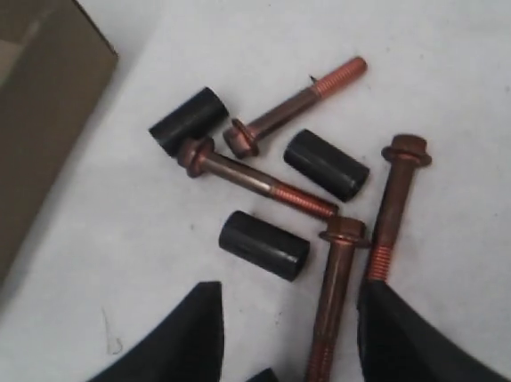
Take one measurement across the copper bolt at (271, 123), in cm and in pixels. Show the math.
True size ~ 6.2 cm
Endpoints: (229, 145), (348, 85)
Size in pixels = sqrt((348 - 229)**2 + (145 - 85)**2) = 133 px
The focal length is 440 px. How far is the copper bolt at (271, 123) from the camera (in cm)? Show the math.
Distance = focal length * true size / size in pixels = 440 * 6.2 / 133 = 20.5 cm
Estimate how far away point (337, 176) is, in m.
0.176
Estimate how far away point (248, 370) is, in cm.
17.0
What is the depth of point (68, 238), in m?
0.196
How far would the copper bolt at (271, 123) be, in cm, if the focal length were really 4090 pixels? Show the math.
Distance = focal length * true size / size in pixels = 4090 * 6.2 / 133 = 190.7 cm
